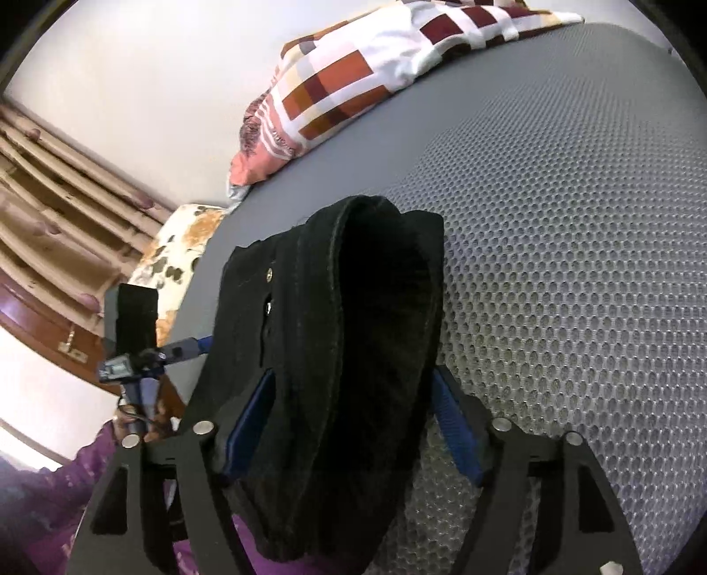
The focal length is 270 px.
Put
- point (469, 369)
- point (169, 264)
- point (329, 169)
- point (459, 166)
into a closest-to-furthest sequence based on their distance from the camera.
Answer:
point (469, 369) < point (459, 166) < point (329, 169) < point (169, 264)

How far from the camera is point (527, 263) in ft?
0.385

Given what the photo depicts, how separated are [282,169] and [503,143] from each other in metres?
0.530

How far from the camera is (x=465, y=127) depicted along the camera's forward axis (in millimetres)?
195

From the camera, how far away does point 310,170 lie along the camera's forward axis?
1.335 ft

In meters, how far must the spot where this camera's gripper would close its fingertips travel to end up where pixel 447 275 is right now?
0.078

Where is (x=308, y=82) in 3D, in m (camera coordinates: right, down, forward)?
(-0.074, -0.362, 0.341)

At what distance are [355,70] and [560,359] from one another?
0.440 meters

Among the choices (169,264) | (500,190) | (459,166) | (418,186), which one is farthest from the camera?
(169,264)

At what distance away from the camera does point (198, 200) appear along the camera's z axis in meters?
1.033

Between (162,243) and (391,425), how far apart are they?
1.138 m

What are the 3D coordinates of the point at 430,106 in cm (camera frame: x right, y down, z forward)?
(9.1, -22.8, 25.1)

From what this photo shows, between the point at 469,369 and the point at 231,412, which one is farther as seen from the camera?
the point at 469,369

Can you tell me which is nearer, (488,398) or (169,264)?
(488,398)

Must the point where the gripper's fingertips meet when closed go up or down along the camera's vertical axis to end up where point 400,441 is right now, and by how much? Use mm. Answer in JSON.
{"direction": "down", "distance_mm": 24}

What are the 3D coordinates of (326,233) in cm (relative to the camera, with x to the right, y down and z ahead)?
(-1.0, -2.6, 10.5)

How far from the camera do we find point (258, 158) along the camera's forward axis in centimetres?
50.7

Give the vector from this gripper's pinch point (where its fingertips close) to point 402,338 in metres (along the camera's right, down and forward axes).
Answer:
(0.022, -0.020, -0.008)

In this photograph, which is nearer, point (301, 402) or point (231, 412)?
point (231, 412)

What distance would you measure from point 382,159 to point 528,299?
0.225m

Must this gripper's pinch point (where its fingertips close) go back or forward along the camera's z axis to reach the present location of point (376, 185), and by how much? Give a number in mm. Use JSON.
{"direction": "forward", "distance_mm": 118}

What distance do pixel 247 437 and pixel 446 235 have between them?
155 millimetres

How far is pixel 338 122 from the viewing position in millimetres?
387

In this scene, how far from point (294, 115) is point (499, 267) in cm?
43.8

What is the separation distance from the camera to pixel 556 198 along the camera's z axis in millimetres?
116

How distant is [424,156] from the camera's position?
0.217 metres

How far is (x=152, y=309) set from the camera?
0.949 feet
